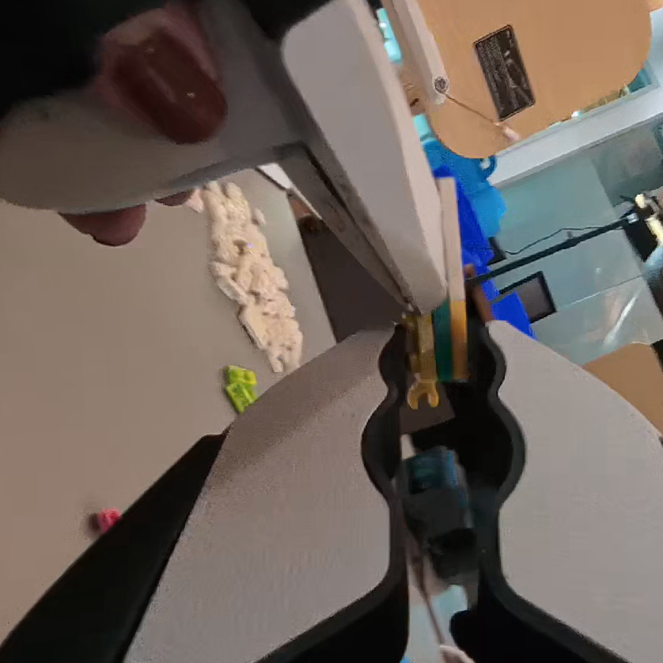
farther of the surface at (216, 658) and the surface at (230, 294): The surface at (230, 294)
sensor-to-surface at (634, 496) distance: 76 millimeters
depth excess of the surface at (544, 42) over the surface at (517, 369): 451 millimeters
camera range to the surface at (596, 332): 3775 millimeters
